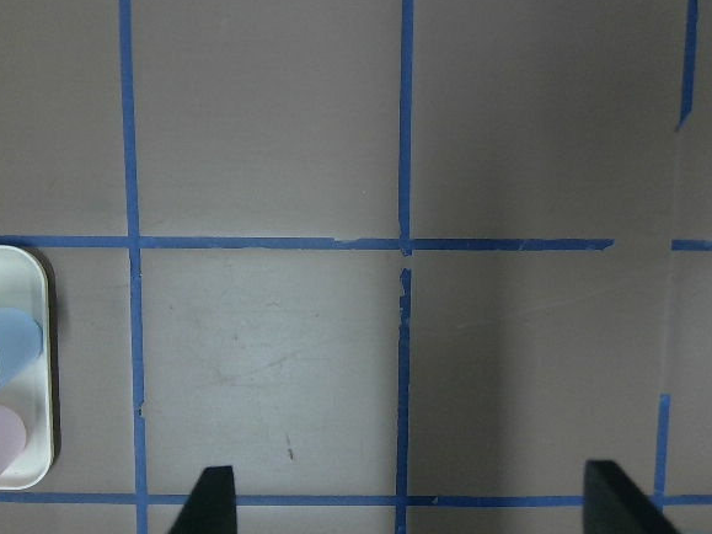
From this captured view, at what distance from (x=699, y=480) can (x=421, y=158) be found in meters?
0.396

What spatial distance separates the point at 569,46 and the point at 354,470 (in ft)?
1.383

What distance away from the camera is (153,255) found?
0.507 m

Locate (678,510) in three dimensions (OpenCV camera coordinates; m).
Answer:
(0.302, 0.228, 0.528)

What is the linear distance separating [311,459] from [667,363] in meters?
0.336

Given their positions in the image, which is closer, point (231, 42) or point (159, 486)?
point (231, 42)

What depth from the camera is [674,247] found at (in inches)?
19.85

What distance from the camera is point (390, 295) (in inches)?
20.06

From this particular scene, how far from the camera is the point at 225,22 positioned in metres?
0.487

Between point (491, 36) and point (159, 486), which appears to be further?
point (159, 486)

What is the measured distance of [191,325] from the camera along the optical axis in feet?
1.684

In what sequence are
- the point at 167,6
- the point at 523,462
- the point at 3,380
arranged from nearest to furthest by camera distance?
the point at 3,380
the point at 167,6
the point at 523,462

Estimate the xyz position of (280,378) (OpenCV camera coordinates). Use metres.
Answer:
(-0.068, 0.101, 0.518)

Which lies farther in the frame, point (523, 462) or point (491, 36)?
point (523, 462)

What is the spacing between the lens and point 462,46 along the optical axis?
488 millimetres

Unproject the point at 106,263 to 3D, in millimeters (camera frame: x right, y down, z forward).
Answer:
(-221, -3, 508)

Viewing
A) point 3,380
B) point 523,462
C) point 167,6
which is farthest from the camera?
point 523,462

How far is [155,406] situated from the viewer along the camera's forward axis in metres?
0.521

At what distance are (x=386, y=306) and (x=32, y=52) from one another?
1.231 feet

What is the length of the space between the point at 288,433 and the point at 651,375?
1.100ft

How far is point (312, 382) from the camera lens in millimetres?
518

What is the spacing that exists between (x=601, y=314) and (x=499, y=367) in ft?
0.337

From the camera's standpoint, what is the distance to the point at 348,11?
485 millimetres
